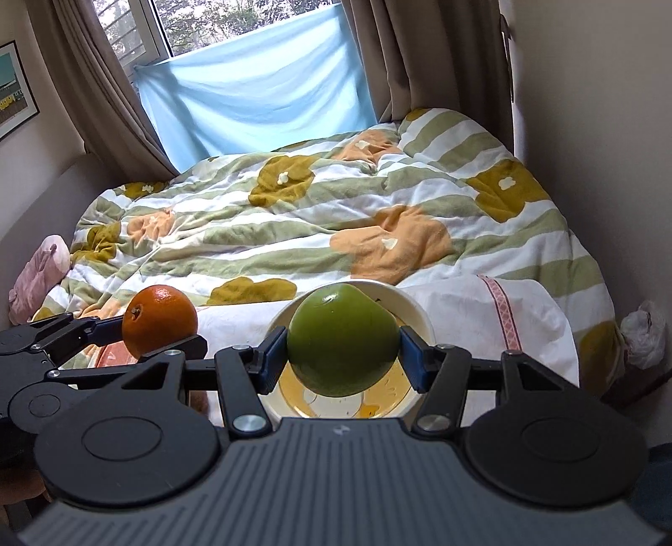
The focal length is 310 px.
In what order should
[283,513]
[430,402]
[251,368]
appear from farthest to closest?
[251,368], [430,402], [283,513]

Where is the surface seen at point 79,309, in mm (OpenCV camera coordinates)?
(-910, 174, 801)

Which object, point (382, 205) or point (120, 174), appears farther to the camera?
point (120, 174)

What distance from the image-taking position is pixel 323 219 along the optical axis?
847mm

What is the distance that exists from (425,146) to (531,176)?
0.388 meters

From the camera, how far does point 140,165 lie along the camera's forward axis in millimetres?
1395

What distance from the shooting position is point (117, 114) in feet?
3.791

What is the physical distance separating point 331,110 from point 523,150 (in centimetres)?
90.0

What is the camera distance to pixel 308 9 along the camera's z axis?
1.078 metres

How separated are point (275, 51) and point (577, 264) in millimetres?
1422

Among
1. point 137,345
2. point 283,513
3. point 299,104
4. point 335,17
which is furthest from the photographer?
point 299,104

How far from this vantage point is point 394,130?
1152 millimetres

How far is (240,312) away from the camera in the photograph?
45.4 centimetres

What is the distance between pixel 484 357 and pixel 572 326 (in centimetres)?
30.2

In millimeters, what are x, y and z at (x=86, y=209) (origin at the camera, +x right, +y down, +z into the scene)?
(-1211, -238, 1121)

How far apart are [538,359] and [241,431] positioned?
335 mm

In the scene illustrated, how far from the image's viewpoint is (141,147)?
1.319m

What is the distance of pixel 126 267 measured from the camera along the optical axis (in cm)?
96.2

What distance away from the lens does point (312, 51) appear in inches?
46.91

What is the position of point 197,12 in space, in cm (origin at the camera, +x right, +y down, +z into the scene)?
(-69.2, -119.8, 103.9)

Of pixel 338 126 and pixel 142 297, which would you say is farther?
pixel 338 126

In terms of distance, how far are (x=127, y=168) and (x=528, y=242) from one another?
1821mm

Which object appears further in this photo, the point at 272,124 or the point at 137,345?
the point at 272,124
